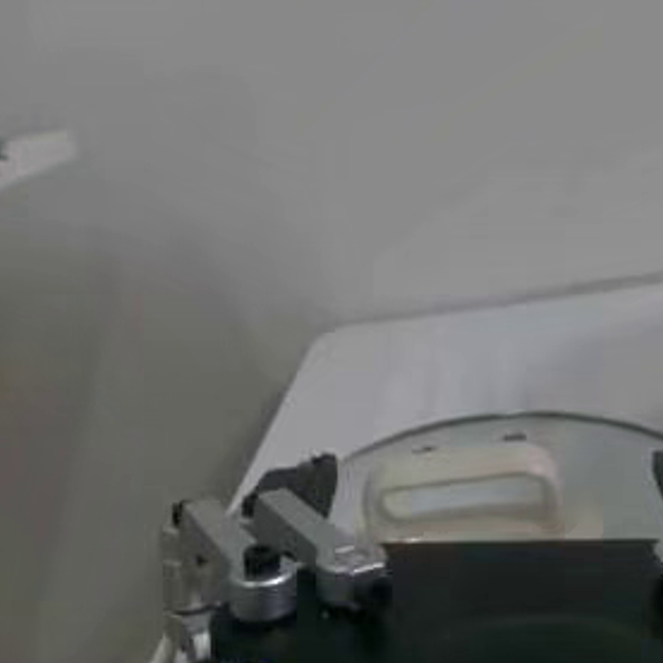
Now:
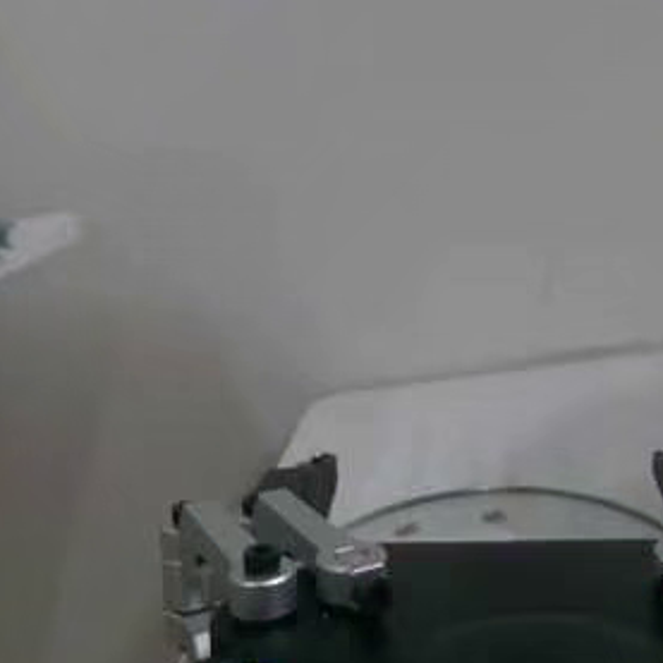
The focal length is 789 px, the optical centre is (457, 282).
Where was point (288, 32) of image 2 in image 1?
out of view
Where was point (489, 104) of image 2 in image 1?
[503, 22]
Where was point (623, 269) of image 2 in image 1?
[639, 198]
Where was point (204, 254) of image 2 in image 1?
[206, 183]
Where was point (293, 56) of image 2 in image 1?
out of view
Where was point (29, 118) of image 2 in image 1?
[21, 38]
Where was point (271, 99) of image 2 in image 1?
[275, 17]
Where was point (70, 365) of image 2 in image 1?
[68, 299]
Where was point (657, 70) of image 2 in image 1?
out of view
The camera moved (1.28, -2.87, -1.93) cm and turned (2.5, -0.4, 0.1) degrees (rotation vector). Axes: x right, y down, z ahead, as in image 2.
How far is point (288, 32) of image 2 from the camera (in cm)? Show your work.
Match in image 1: out of view, so can't triangulate
Depth by eye ≈ 60.7 cm
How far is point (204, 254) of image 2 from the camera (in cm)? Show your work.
Match in image 1: (206, 183)
Lens distortion: small
Corrected for the turn = (206, 183) rotated by (-2.5, 0.4, -0.1) degrees = (213, 218)
Disparity in y = 218 - 254 = -36 px
Pixels from centre = 218 - 282 = -64 px
Depth = (focal length · move down - pixels from centre · move ahead) / disparity = (789 · (-2.87) - (-64) · (-1.93)) / (-36) = (-2264.43 - 123.52) / (-36) = -2387.95 / (-36) = 66.3 cm
